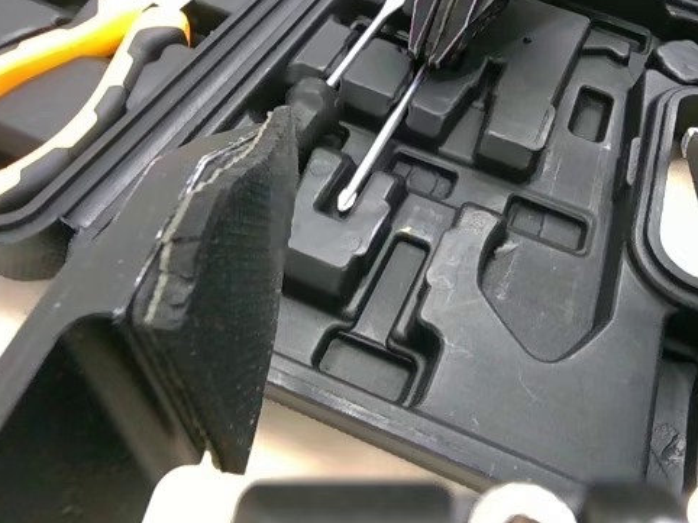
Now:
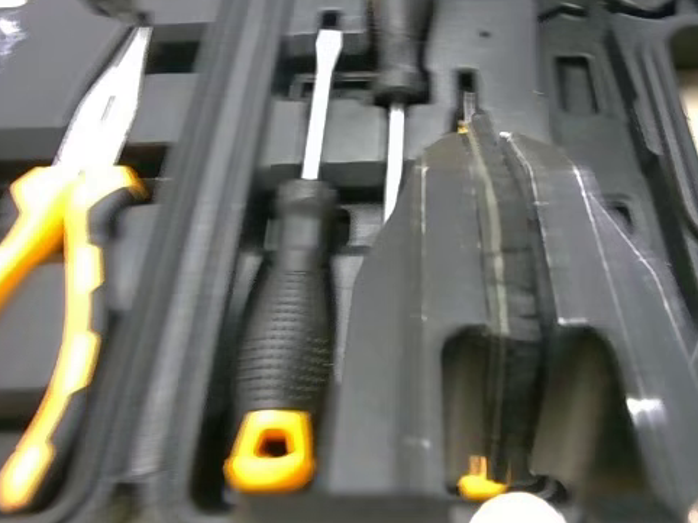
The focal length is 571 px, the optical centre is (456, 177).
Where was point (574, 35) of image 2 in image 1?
[609, 76]
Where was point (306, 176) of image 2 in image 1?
[326, 83]
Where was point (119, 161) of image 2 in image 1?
[183, 8]
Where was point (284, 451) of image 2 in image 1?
hidden
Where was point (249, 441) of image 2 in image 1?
hidden
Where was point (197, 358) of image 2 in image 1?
hidden
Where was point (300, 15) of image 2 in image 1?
out of view
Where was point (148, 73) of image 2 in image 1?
out of view
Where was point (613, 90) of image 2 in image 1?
[620, 129]
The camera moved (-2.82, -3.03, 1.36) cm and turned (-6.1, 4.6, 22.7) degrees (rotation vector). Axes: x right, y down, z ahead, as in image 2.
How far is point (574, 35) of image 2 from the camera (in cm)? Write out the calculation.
Match in image 1: (609, 76)
Lens distortion: small
Without the rotation = (609, 76) rotated by (6.1, -4.6, -22.7) degrees = (503, -28)
Parallax in x = 503 - 574 = -71 px
Pixels from centre = 503 - 456 = 47 px
Depth = (focal length * move right - pixels from centre * move ahead) / parallax = (571 * (-2.82) - 47 * 1.36) / (-71) = (-1610.22 - 63.92) / (-71) = -1674.14 / (-71) = 23.6 cm
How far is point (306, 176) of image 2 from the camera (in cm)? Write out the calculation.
Match in image 1: (326, 83)
Lens distortion: small
Without the rotation = (326, 83) rotated by (6.1, -4.6, -22.7) degrees = (235, 88)
Parallax in y = 88 - 176 = -88 px
Pixels from centre = 88 - 177 = -89 px
Depth = (focal length * move down - pixels from centre * move ahead) / parallax = (571 * (-3.03) - (-89) * 1.36) / (-88) = (-1730.13 - (-121.04)) / (-88) = -1609.09 / (-88) = 18.3 cm
